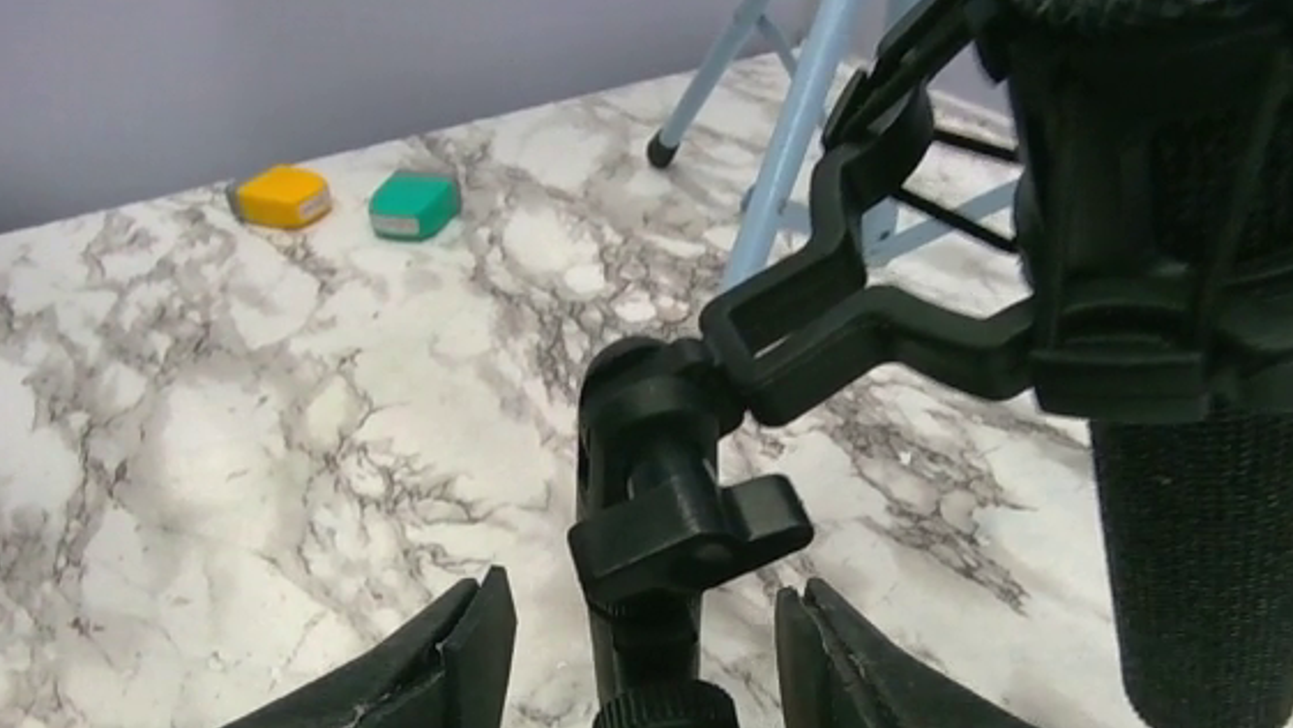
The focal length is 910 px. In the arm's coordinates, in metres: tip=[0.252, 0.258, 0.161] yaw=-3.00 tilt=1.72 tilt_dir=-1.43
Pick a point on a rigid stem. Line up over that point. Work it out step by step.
Rigid stem: at (658, 618)
Where the gripper would land: (649, 601)
Error right in the image ~ 0.002 m
Error up in the image ~ -0.013 m
Image right, in the arm's axes = (cos(yaw), sin(yaw)) = (cos(-3.00), sin(-3.00)) = (-0.990, -0.141)
Image up, in the arm's axes = (-sin(yaw), cos(yaw)) = (0.141, -0.990)
Move = error right * image right + error up * image up = 0.002 * (-0.990, -0.141) + (-0.013) * (0.141, -0.990) = (-0.004, 0.013) m
Target = tip + move = (0.252, 0.258) + (-0.004, 0.013) = (0.248, 0.271) m
Distance to move = sqrt((-0.004)**2 + 0.013**2) = 0.014 m
Lined up before moving (within 0.02 m)? 0.014 < 0.02, so yes
